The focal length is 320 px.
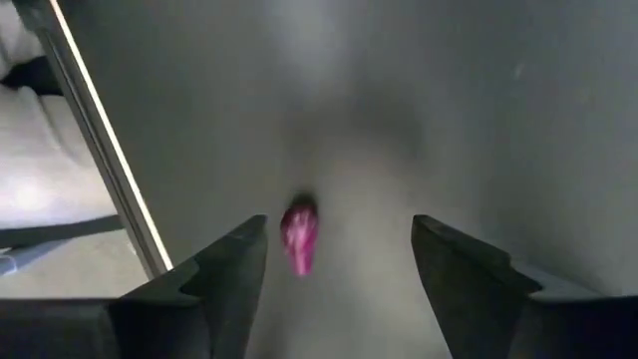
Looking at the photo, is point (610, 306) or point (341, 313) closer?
point (610, 306)

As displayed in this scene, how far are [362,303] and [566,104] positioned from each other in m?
0.196

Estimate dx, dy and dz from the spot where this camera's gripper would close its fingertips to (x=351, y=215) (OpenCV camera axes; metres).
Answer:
(0.015, 0.010, 0.127)

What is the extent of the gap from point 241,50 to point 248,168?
8.1 centimetres

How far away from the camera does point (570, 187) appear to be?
0.213m

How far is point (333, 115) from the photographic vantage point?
0.724 ft

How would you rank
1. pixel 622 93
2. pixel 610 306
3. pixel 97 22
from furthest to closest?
pixel 97 22
pixel 622 93
pixel 610 306

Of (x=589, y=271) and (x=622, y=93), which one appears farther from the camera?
(x=589, y=271)

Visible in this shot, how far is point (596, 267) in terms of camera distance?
0.734 feet

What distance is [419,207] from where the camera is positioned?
0.751ft

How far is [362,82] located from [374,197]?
8.0 cm

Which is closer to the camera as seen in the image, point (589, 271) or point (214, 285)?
point (214, 285)

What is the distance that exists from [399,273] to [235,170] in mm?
144

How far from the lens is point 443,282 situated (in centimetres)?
8.5

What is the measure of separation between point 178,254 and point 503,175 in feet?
0.822

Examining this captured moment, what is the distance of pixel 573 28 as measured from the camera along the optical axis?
0.192m

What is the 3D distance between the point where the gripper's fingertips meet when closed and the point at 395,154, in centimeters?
12.5

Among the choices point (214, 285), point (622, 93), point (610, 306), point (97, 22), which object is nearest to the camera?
point (610, 306)

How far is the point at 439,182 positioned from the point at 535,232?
0.077m

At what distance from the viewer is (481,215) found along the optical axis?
22.5cm

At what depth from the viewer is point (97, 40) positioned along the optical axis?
8.98 inches

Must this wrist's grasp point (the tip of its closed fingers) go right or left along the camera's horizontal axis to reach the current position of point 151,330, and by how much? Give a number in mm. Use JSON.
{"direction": "left", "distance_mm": 33}

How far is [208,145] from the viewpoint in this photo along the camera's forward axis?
0.237 m

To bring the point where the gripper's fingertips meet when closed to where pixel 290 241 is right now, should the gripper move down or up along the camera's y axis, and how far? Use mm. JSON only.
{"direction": "down", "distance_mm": 26}

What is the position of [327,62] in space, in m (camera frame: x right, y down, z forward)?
(0.007, -0.075, 0.213)

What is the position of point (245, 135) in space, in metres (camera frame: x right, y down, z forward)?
(-0.051, -0.030, 0.231)

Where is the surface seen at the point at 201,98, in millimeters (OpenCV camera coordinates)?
(-81, -56, 229)
